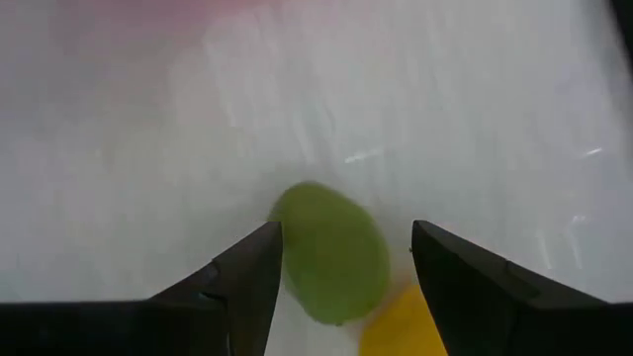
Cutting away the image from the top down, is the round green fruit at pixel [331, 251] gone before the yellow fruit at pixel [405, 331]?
Yes

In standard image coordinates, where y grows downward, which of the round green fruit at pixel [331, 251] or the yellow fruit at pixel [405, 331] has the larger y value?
The yellow fruit

